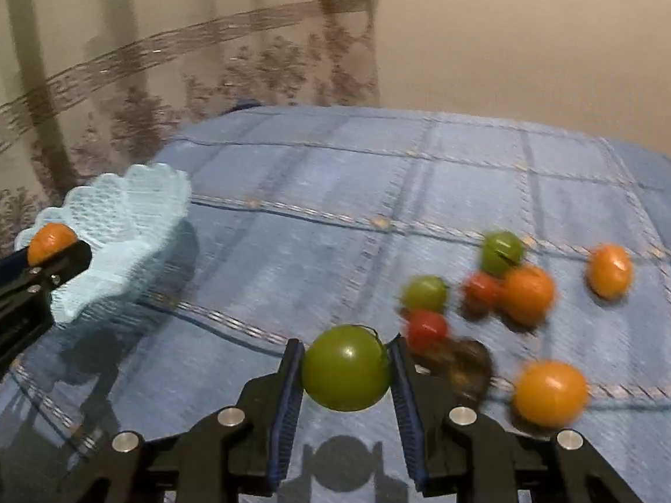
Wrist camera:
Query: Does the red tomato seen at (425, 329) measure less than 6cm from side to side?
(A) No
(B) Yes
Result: B
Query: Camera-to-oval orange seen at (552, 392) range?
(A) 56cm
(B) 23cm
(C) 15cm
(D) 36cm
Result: C
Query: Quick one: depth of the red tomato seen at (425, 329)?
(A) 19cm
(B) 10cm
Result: A
